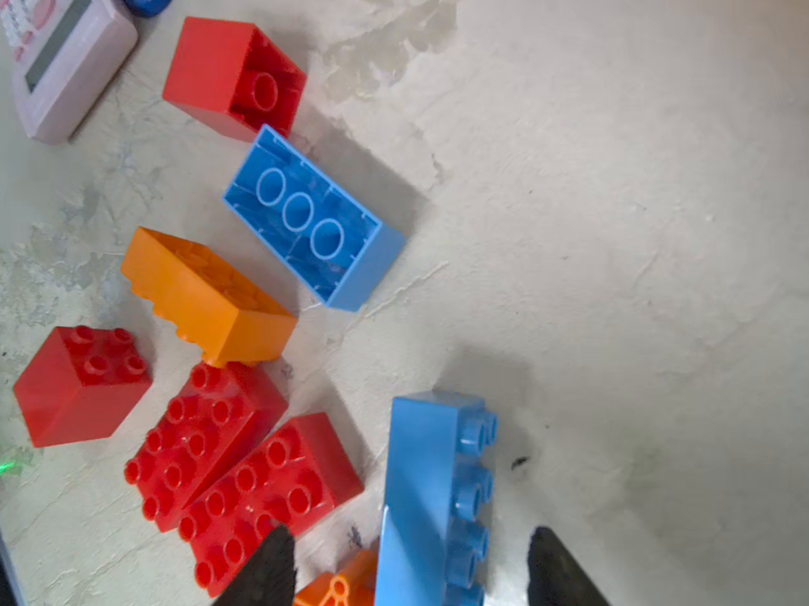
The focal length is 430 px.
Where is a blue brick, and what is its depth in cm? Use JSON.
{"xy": [429, 534], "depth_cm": 12.0}
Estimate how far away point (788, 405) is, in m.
0.12
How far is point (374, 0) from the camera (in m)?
0.18
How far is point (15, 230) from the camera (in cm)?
26.4
